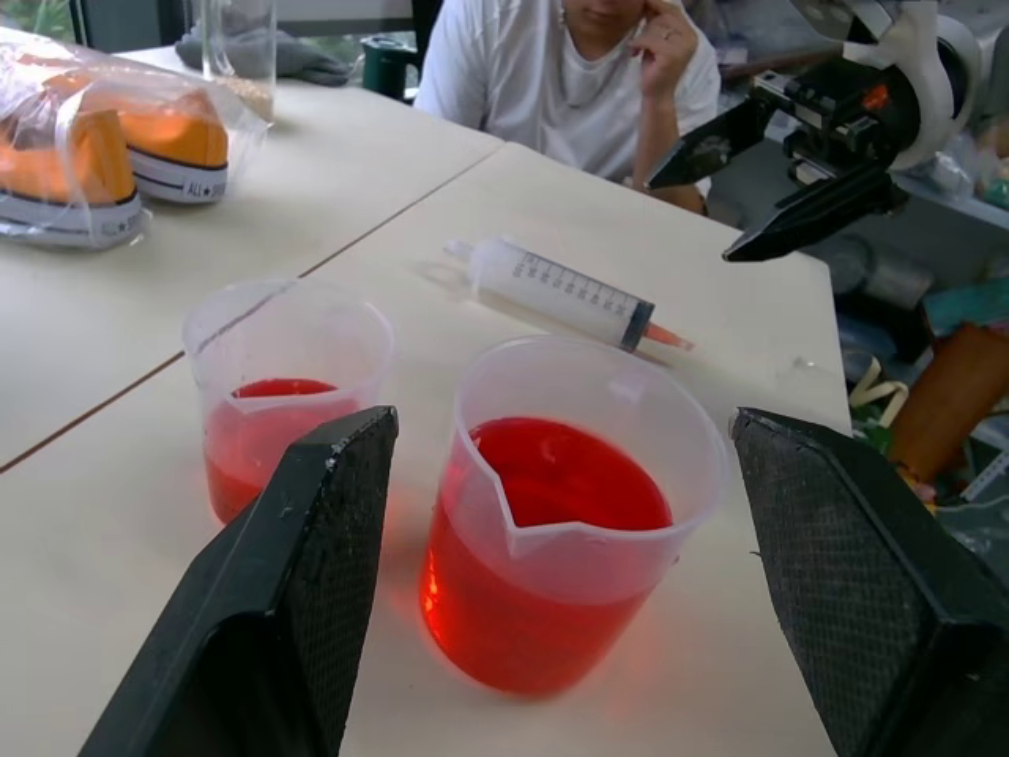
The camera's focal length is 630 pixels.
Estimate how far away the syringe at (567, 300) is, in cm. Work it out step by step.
True size ≈ 3.6 cm
Edge pixels: (560, 321), (578, 274)
Size in the image = √((578 - 560)² + (321 - 274)²) = 50 px
Distance from the camera = focal length × true size / size in the image = 630 × 3.6 / 50 = 45.4 cm
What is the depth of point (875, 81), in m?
0.294
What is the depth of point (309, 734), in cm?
6.5
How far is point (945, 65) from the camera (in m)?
0.302
